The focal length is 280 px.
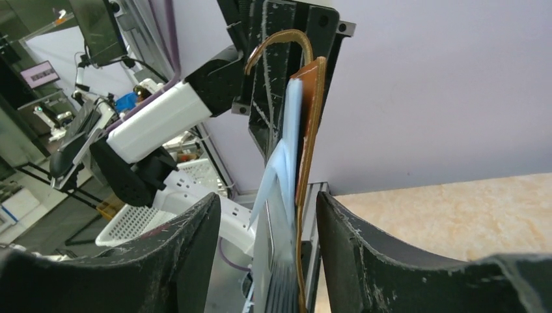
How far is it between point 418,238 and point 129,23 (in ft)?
2.560

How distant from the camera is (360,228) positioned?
9.4 cm

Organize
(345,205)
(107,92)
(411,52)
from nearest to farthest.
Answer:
(411,52)
(345,205)
(107,92)

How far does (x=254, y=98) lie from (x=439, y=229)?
1.656ft

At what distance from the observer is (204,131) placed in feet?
2.558

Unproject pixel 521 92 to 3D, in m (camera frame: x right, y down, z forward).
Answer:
(0.472, -0.127, 0.536)

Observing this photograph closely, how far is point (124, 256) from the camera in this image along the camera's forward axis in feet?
0.221

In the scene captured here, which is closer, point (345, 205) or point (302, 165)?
point (302, 165)

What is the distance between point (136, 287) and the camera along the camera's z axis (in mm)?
56

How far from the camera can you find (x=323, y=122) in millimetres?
687

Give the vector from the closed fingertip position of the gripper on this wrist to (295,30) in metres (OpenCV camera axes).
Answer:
(0.017, -0.107, 0.040)

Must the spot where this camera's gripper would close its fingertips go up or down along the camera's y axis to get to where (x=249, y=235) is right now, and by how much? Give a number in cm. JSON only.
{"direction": "down", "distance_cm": 10.7}

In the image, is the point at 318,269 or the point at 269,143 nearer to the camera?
the point at 269,143

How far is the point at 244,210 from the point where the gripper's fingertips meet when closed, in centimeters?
35.5

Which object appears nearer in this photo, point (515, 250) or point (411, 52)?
point (515, 250)

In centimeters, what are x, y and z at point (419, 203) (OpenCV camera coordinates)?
(31.9, 9.9, 62.3)

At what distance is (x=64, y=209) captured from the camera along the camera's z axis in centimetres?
340.5

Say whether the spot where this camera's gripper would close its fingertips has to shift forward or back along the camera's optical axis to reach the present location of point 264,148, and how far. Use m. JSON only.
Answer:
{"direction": "forward", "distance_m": 0.065}

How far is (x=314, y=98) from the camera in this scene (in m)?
0.113

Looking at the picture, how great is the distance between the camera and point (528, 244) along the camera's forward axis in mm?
469

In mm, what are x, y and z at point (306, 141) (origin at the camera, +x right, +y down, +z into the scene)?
(12, -7, 116)

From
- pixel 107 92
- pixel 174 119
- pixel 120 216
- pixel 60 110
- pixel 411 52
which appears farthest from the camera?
pixel 107 92

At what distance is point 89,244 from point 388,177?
273.1 cm

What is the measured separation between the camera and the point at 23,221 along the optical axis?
11.250 ft

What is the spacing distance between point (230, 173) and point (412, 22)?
0.601 m

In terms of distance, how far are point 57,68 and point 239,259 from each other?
3640 millimetres

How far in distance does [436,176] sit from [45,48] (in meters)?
3.935
